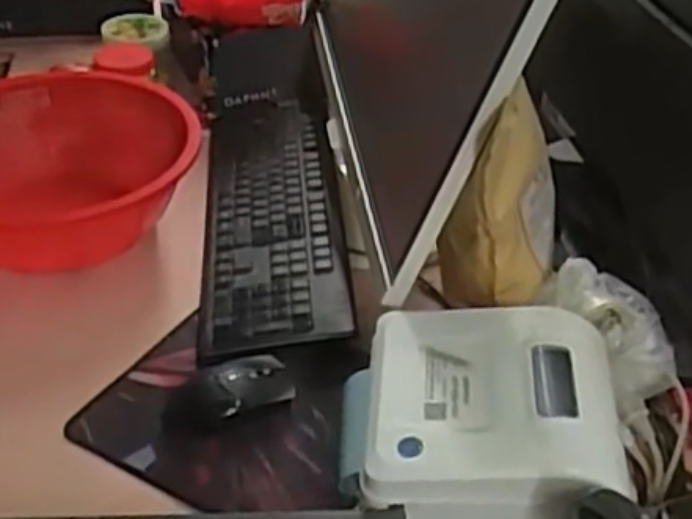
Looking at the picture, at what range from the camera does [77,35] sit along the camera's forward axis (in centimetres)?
133.6

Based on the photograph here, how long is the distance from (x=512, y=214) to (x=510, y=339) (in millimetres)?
133

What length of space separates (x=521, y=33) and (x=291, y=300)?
1.241 feet

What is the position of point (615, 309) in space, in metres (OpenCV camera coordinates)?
(0.234, 0.043, 0.800)

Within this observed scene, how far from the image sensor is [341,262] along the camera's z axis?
982 mm

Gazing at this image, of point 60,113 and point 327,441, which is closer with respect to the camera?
point 327,441

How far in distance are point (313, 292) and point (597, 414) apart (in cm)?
34.0

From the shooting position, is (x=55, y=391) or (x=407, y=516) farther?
(x=55, y=391)

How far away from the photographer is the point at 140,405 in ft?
2.793

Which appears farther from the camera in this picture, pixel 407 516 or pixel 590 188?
pixel 590 188

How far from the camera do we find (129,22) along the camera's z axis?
1.215m

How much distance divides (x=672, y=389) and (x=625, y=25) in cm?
32.4

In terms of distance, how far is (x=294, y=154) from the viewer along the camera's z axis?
1.105 metres

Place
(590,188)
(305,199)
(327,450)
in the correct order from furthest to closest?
(305,199), (590,188), (327,450)

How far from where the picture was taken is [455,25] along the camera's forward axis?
3.753 feet

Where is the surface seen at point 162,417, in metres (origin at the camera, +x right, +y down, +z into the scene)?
(-0.156, 0.135, 0.831)

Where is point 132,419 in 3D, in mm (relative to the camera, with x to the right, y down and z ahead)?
(-183, 137, 837)

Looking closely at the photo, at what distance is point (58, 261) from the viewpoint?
931mm

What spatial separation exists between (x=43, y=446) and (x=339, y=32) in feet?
2.076

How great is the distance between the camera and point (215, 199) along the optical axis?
1046 mm

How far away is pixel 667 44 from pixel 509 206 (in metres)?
0.190

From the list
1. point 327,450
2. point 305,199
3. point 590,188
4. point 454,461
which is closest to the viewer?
point 454,461

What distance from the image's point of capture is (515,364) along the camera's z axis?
0.711m
